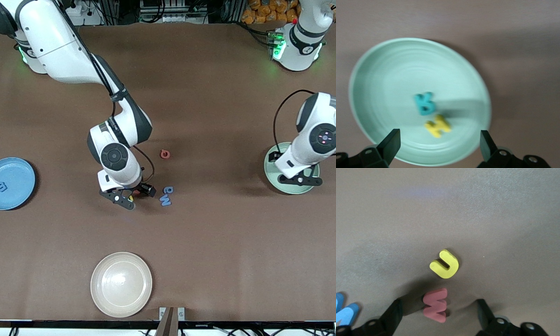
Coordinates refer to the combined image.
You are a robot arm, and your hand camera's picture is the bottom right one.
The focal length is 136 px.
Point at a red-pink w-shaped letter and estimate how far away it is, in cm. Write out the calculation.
Location: (436, 305)
Opposite edges: (434, 320), (435, 290)
Size in pixels = sqrt((435 - 434)**2 + (320 - 290)**2) = 30 px
Actual size ~ 3.3 cm
Distance = focal length * actual size / size in pixels = 136 * 3.3 / 30 = 15.0 cm
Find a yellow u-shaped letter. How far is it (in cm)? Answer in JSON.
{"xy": [453, 267], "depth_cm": 13.0}
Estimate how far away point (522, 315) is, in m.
0.146
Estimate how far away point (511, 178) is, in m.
0.121
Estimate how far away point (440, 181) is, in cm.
12.3
